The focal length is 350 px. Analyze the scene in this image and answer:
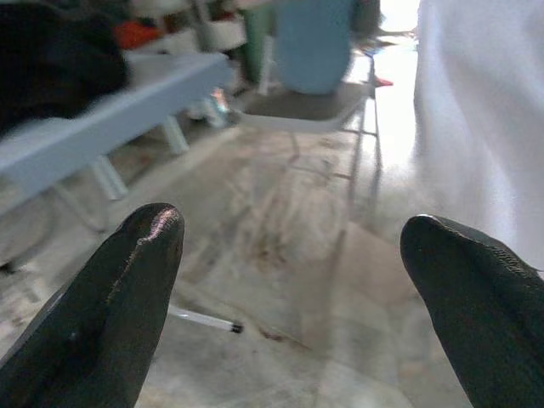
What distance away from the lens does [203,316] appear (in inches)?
36.64

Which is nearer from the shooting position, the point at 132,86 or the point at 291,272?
the point at 132,86

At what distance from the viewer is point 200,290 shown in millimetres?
1080

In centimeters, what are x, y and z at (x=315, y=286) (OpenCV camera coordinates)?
(12.1, 24.5, 102.1)

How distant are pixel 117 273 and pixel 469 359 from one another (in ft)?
0.239

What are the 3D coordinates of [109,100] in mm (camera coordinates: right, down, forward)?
(-221, -137, 459)

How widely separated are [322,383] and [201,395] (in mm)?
294

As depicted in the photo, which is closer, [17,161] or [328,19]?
[17,161]

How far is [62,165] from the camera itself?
1.271 feet

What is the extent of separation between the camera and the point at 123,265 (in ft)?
0.219

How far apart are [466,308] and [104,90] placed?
1.687ft

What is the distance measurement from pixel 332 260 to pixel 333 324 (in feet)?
0.730

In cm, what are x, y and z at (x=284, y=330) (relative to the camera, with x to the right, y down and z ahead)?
(2.6, 34.2, 92.8)

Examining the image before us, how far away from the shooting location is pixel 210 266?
1.153 m

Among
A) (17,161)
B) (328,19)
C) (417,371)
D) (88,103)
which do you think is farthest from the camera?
(328,19)

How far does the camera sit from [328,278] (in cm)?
103.7

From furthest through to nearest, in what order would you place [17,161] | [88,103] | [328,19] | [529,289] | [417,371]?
[328,19], [417,371], [88,103], [17,161], [529,289]

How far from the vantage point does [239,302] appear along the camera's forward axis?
102.0cm

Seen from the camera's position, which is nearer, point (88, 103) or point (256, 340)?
point (88, 103)

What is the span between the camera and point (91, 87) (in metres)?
0.453

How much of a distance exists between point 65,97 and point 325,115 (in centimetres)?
74.0

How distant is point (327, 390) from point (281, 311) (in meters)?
0.236

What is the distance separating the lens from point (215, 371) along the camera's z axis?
87.1cm
